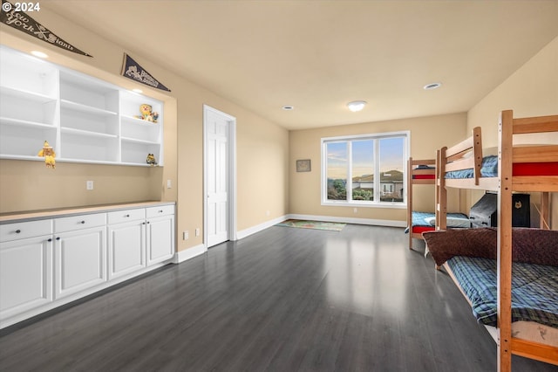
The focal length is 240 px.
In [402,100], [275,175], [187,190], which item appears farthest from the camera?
[275,175]

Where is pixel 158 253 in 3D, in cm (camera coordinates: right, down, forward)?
(-162, 91, 317)

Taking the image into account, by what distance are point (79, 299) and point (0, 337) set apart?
0.59m

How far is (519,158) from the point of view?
4.34 ft

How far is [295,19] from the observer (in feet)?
7.35

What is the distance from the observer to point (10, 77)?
2270 mm

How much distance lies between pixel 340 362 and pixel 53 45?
357cm

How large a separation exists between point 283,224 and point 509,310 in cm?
508

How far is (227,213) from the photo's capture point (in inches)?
186

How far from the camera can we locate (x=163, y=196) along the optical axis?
11.6 ft

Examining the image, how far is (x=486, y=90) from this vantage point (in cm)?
397

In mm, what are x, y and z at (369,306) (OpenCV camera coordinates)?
(857, 1138, 2246)

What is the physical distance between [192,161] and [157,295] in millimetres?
1981

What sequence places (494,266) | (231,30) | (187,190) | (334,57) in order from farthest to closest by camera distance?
(187,190) → (334,57) → (231,30) → (494,266)

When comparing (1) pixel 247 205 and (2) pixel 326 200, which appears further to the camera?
(2) pixel 326 200

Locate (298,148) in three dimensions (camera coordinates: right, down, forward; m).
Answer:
(0.59, -1.14, 7.11)

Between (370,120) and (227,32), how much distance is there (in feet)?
14.9

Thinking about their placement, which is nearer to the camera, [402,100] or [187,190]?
[187,190]

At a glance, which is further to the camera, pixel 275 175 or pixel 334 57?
pixel 275 175

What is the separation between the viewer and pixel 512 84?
11.1ft

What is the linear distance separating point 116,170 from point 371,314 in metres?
3.46

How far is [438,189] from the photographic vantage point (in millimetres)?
3348

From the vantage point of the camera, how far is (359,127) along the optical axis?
630 cm
